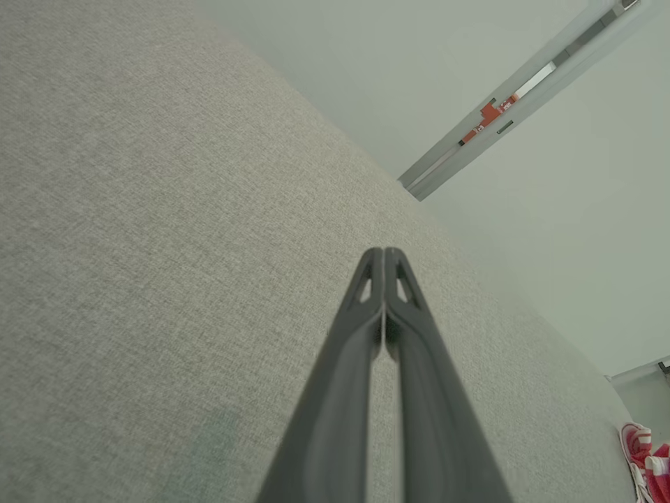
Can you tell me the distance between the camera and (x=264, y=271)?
216mm

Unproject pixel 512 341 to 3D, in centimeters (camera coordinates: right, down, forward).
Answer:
(20.2, 10.3, 37.3)

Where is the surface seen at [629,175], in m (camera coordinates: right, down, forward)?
(0.611, -0.159, 0.636)

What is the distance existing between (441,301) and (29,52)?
0.343m

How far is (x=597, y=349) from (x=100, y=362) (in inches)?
48.43

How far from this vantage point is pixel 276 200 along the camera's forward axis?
256 mm

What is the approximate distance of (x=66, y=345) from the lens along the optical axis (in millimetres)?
144

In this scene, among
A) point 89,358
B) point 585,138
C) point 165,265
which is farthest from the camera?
point 585,138

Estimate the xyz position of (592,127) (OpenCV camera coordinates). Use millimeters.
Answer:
(499, -241, 601)

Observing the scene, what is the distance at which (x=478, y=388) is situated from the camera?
284 millimetres

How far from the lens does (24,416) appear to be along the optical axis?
0.419ft

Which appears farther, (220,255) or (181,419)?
(220,255)

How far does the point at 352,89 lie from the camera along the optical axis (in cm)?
67.4

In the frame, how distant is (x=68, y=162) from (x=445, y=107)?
2.104 ft

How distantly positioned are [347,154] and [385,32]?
0.370 m

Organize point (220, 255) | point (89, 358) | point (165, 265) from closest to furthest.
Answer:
point (89, 358) → point (165, 265) → point (220, 255)

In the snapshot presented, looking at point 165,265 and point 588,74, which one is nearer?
point 165,265

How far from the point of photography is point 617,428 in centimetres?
46.1

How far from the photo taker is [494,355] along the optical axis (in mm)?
330

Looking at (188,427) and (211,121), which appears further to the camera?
(211,121)

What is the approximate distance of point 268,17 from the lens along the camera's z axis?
0.627m

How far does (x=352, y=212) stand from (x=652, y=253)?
0.856 meters

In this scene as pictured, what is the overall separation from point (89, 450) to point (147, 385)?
28 mm
